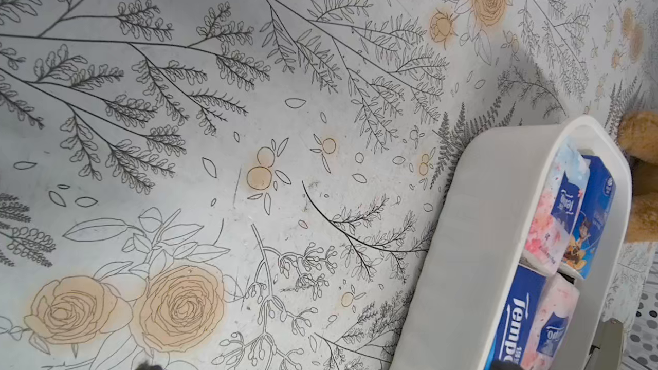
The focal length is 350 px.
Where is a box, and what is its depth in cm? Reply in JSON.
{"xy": [600, 191], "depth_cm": 24.7}
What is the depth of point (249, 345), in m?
0.181
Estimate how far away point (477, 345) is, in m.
0.190
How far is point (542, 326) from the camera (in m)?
0.232
